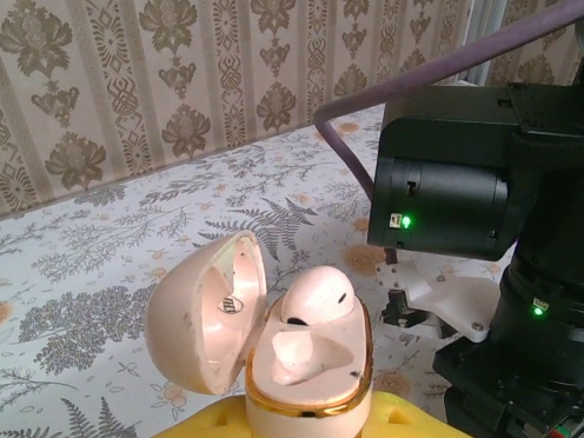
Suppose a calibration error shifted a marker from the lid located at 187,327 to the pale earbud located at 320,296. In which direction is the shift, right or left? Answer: right
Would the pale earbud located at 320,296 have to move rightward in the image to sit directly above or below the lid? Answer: no
